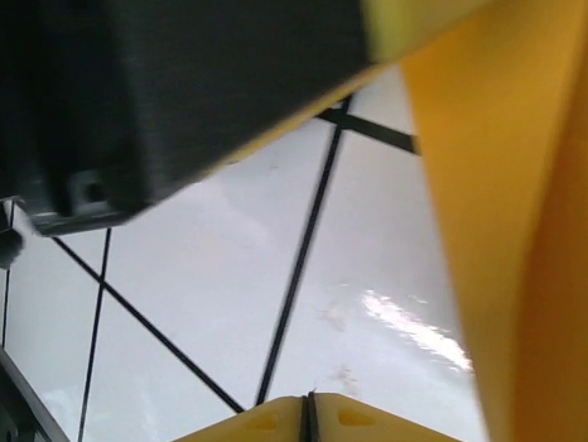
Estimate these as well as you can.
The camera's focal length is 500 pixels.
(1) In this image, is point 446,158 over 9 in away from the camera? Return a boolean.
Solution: False
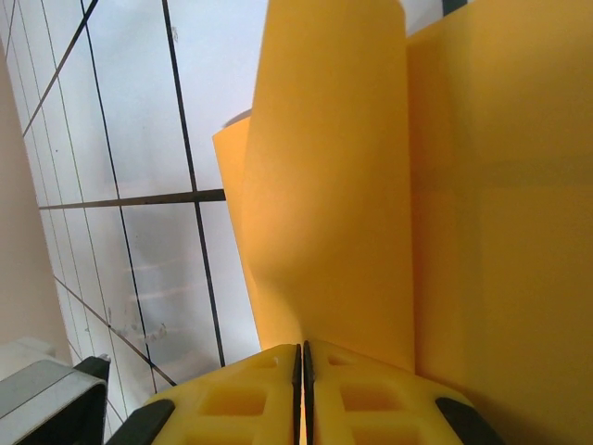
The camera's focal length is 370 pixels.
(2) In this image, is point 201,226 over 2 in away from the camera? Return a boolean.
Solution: True
